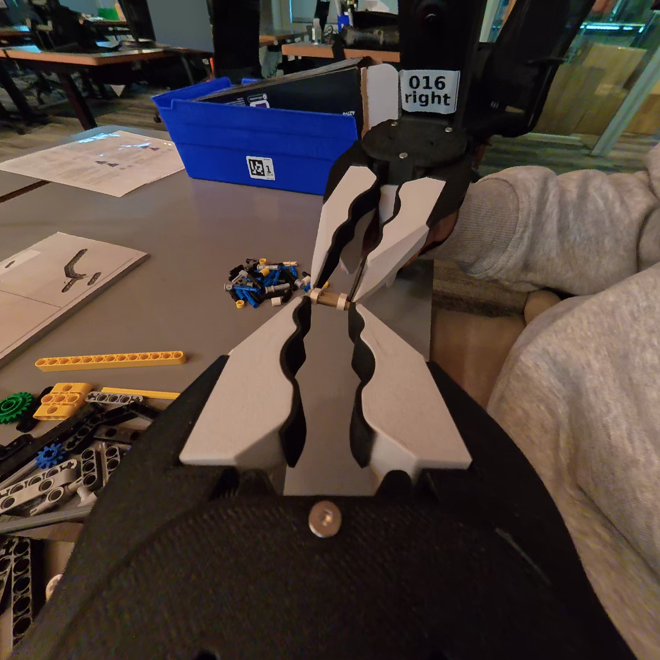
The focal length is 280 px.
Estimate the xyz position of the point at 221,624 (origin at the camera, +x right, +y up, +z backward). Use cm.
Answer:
(-1.5, -4.1, -3.9)

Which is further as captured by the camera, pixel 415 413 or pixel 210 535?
pixel 415 413

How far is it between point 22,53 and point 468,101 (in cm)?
264.1

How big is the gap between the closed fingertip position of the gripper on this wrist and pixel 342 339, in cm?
8.6

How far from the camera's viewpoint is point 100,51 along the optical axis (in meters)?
1.658

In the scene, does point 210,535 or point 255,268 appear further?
point 255,268

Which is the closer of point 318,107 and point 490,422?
point 490,422

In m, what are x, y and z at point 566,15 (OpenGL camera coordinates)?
(1.225, 1.625, -1.433)

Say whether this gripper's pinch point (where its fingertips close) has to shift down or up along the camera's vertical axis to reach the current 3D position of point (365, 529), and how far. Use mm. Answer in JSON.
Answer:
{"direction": "down", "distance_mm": 50}

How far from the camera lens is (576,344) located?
14.7cm

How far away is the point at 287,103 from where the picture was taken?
1.251 ft

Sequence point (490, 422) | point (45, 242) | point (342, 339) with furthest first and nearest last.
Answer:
point (45, 242) > point (342, 339) > point (490, 422)

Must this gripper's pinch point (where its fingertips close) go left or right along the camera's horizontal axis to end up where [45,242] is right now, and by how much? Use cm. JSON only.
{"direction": "left", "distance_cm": 32.1}

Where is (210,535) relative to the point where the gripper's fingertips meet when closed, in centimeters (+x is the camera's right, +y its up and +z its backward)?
(-2.1, -5.0, 10.5)

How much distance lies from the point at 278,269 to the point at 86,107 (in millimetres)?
2530

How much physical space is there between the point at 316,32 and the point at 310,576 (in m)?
1.955

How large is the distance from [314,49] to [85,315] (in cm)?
160.8

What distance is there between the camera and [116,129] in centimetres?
62.1

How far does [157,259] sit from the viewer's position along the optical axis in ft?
0.998

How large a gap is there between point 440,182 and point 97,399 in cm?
26.9

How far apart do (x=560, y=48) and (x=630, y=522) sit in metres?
2.331

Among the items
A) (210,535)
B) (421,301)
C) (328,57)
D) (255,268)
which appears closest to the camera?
(210,535)

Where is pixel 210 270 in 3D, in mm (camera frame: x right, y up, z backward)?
(-126, 63, -293)

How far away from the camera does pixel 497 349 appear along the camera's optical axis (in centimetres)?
24.0

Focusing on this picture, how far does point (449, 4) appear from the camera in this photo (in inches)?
5.57

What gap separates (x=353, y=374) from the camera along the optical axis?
213 mm

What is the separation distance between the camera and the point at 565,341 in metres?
0.151
